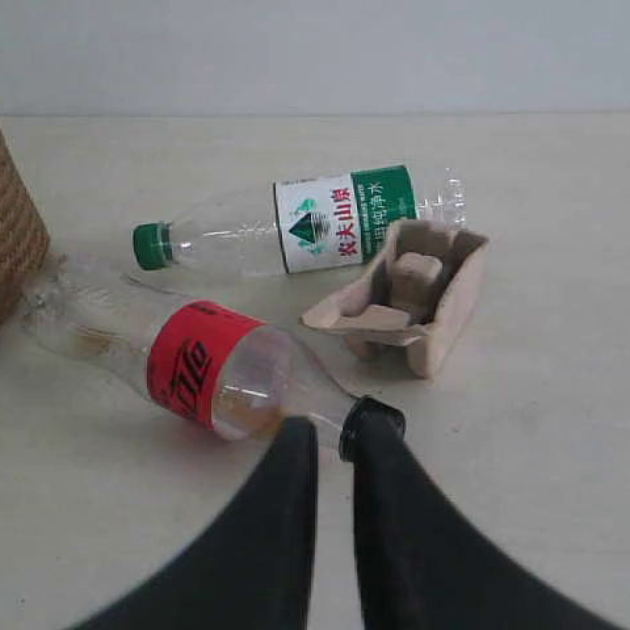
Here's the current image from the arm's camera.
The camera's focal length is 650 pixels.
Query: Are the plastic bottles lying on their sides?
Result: Yes, both bottles are lying on their sides.
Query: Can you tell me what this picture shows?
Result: Two clear plastic bottles, one with a red label and one with a green and white label, lie on a pale surface beside a piece of molded brown cardboard, with a woven object at the left edge and dark gripper fingers in front.
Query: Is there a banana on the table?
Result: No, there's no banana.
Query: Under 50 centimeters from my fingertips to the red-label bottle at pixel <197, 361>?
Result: yes
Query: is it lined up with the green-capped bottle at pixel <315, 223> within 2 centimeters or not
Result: no
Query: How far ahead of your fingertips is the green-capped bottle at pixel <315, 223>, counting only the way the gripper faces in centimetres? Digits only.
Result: 30.8
